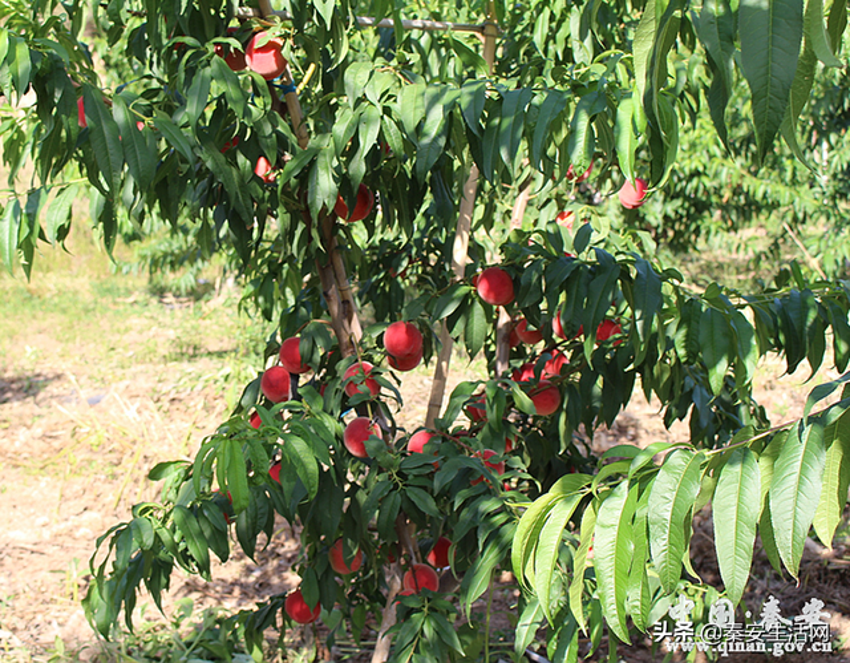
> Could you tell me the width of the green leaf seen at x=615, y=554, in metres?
0.036 m
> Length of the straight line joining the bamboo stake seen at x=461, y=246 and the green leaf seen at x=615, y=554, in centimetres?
85.7 cm
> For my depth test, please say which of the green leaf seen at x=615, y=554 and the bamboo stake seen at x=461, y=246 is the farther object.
The bamboo stake
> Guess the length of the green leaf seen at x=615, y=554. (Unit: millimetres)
150 mm
